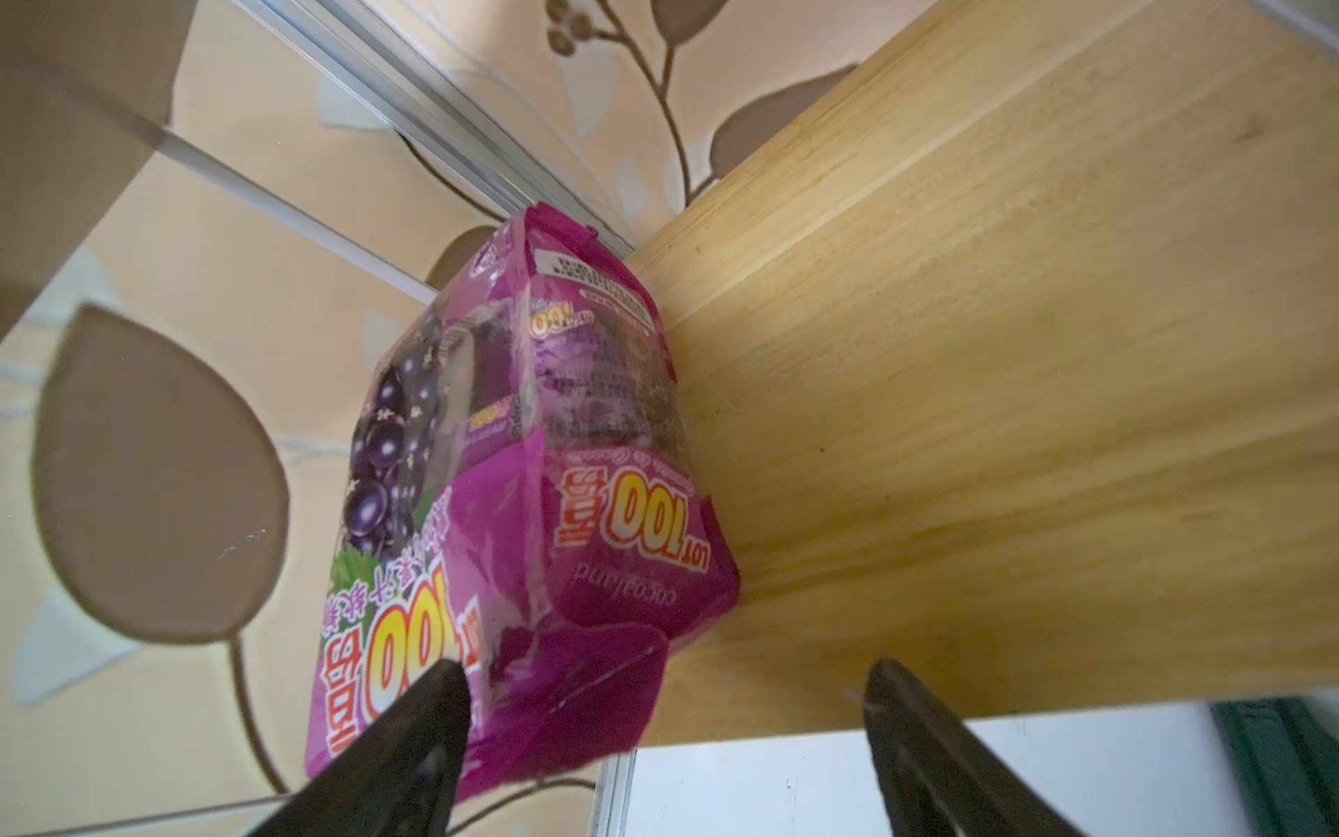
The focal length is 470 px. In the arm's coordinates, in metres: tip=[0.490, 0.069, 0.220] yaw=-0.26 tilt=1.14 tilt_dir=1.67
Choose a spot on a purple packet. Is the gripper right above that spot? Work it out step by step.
Purple packet: pixel (532, 553)
Spot straight below the gripper: (765, 695)
Offset right in the image ≈ -0.016 m
Offset up in the image ≈ 0.023 m
Image right, in the arm's axes = (cos(yaw), sin(yaw)) = (cos(-0.26), sin(-0.26)) = (0.966, -0.257)
Image up, in the arm's axes = (-sin(yaw), cos(yaw)) = (0.257, 0.966)
Move = offset right × image right + offset up × image up = -0.016 × (0.966, -0.257) + 0.023 × (0.257, 0.966) = (-0.010, 0.026) m
Target = tip + move = (0.490, 0.069) + (-0.010, 0.026) = (0.480, 0.095) m
Length of the move = √((-0.010)² + 0.026²) = 0.028 m
Lined up (within 0.02 m)? 0.028 ≥ 0.02, so no
